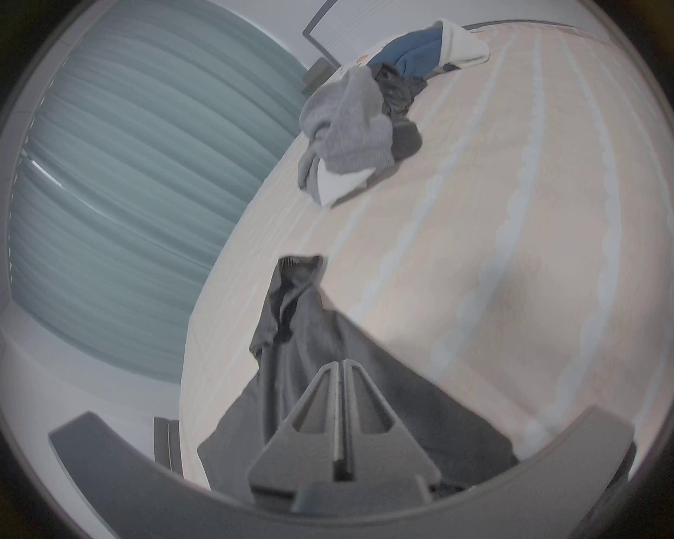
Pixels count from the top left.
**Can you measure the spot at (468, 213) to the spot at (455, 180) in cm? A rough figure will do.**
~4 cm

**Looking from the camera, how much further away is the spot at (334, 271) than the spot at (368, 284) in cm? A rough figure will do.**
~4 cm

**Let me know the depth of the spot at (236, 377). (in cm) A rough figure will do.**
~25 cm

**Looking at this photo, what's the depth of the spot at (468, 213) in cm? A rough figure will do.**
~12 cm

**Verify: the spot at (455, 180) has smaller depth from the camera than the spot at (200, 313).**
Yes

**how far is the spot at (236, 377) from the spot at (263, 392) in real life
(in cm) A rough figure will do.**
~13 cm

**Report the point-to-point distance between the spot at (200, 313) and the spot at (368, 284). (in cm) A rough figure will do.**
~93 cm

